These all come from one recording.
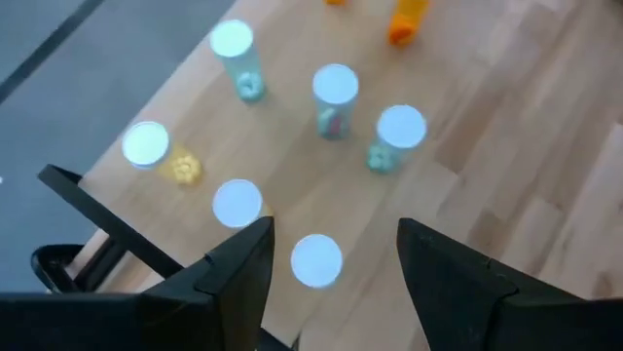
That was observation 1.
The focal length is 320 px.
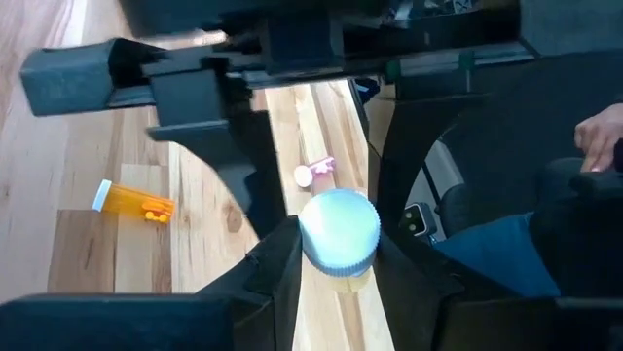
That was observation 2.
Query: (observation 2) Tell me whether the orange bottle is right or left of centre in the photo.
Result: Left.
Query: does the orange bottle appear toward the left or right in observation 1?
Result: Right.
